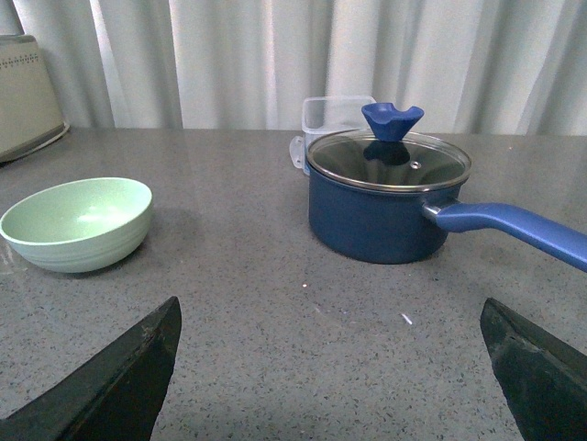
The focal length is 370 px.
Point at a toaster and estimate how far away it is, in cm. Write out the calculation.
Position in the image: (31, 118)
Edges: (34, 38), (34, 150)
Size in pixels = 150 - 38 = 112 px
Physical size ~ 20.9 cm
Distance = focal length * physical size / size in pixels = 370 * 20.9 / 112 = 69.0 cm
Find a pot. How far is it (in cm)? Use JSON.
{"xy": [386, 207], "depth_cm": 33.4}
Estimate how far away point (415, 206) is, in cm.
33.1
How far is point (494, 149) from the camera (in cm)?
67.8
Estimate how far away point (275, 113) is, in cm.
76.2
